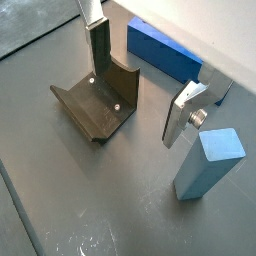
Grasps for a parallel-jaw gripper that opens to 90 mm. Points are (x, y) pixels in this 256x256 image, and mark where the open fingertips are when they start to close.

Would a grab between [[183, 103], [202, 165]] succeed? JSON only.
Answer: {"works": false, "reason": "finger_hits_object"}

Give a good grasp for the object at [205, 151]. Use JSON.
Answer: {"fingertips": [[199, 125], [220, 206]]}

